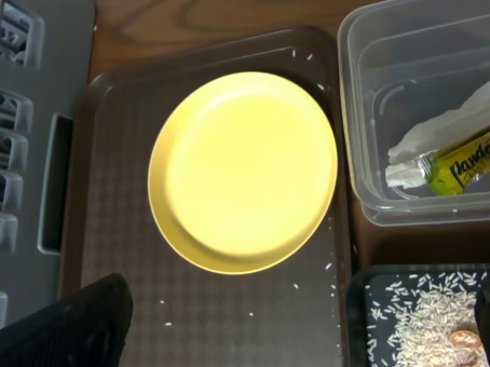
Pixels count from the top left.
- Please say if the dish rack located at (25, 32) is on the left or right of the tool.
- left
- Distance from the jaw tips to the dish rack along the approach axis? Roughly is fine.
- 32 cm
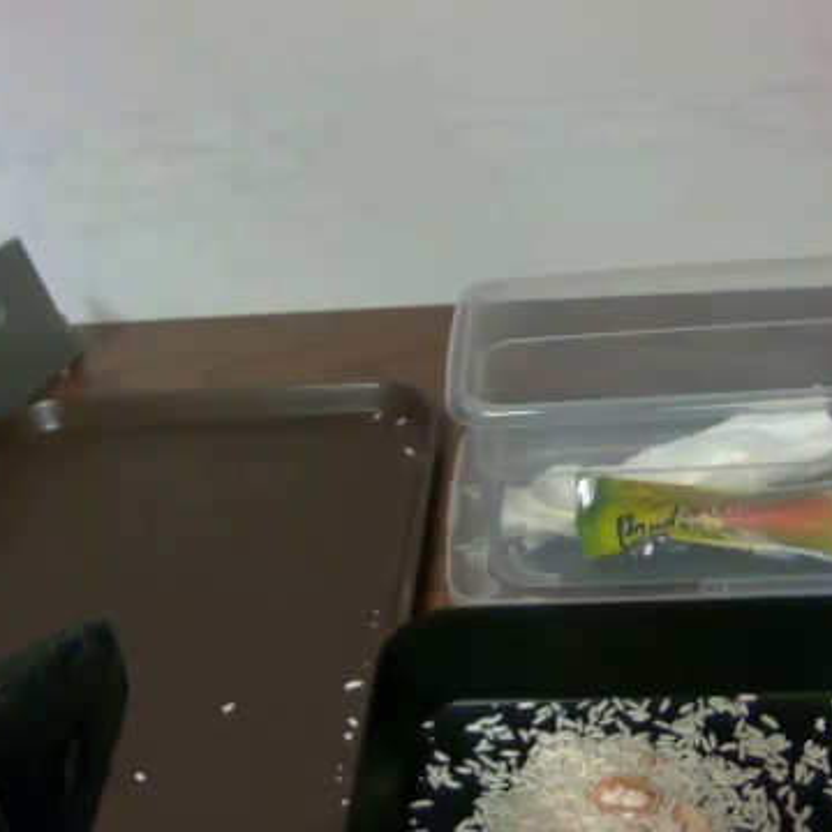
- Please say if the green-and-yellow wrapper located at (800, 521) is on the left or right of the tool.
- right
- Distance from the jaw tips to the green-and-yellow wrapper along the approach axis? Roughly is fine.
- 21 cm
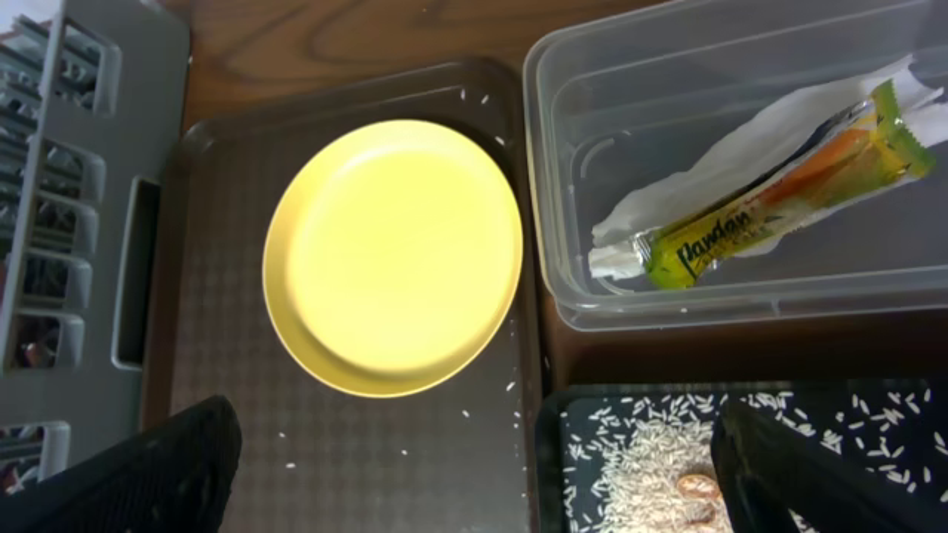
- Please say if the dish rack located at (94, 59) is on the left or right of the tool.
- left
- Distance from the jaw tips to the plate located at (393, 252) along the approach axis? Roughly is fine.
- 23 cm
